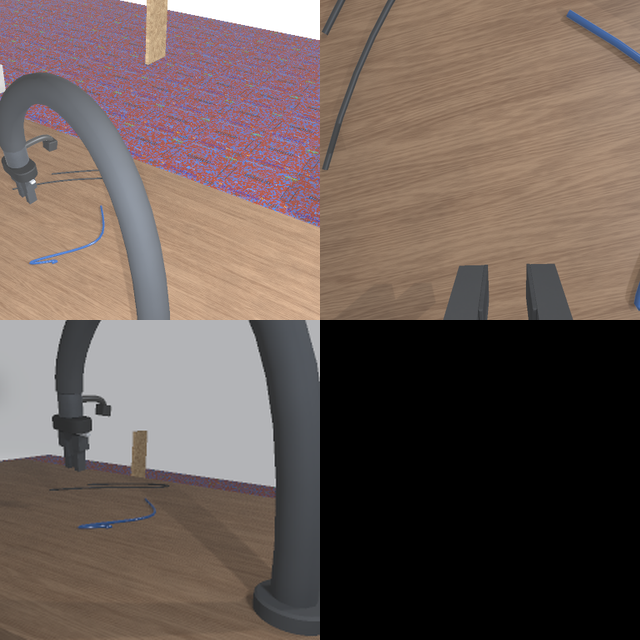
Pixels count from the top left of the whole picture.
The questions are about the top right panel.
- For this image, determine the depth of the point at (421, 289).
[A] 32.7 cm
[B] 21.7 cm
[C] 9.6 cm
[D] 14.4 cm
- B
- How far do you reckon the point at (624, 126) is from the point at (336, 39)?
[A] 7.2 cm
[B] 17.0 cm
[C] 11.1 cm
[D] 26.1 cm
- D
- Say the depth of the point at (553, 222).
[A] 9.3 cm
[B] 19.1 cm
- B
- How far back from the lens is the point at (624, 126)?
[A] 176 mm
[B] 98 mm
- A
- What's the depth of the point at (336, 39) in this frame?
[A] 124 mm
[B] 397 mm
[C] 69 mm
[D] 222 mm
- D
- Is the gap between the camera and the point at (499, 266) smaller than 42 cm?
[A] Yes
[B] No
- A
